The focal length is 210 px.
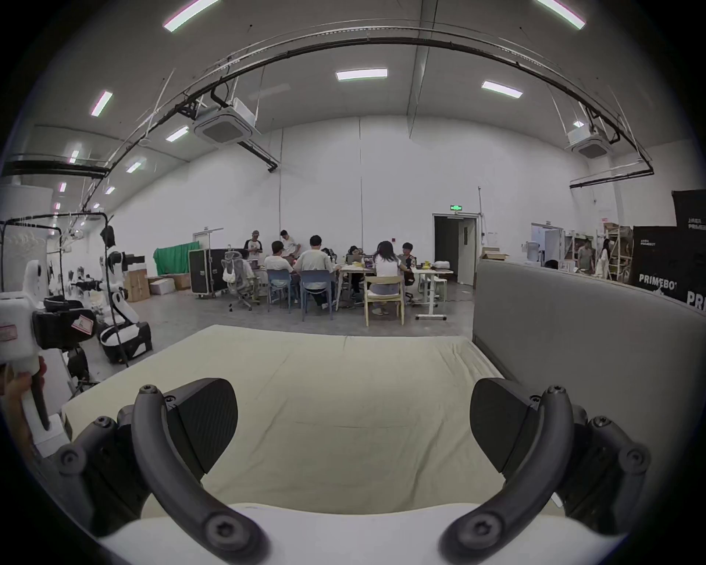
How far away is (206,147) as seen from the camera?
5589mm

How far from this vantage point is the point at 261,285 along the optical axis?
448.1 cm

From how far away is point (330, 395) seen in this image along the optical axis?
2.500 ft

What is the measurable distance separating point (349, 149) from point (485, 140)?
457.4cm

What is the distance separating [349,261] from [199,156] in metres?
7.981

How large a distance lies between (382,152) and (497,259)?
458.2cm

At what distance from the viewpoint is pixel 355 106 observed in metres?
4.804

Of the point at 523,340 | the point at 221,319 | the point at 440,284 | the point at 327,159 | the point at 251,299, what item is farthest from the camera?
the point at 327,159

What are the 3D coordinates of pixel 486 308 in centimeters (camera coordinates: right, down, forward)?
(75.2, 14.0, 102.2)

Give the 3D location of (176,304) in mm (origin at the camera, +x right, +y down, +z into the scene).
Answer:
(-4607, 545, 4184)

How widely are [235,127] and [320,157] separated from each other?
3562 mm

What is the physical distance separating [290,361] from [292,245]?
545.5cm

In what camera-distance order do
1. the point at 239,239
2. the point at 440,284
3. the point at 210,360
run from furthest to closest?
the point at 239,239 → the point at 440,284 → the point at 210,360

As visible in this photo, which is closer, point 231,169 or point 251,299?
point 251,299

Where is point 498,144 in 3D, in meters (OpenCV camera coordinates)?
(4.870, -4.669, 4.888)

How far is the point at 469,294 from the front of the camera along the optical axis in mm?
4979

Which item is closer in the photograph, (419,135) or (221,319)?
(221,319)

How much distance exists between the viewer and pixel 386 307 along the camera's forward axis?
3.780 meters

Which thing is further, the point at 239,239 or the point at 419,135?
the point at 239,239

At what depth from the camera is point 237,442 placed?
0.471 metres

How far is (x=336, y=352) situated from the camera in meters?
1.149

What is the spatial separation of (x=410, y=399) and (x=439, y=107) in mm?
7242

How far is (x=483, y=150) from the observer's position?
5031 mm
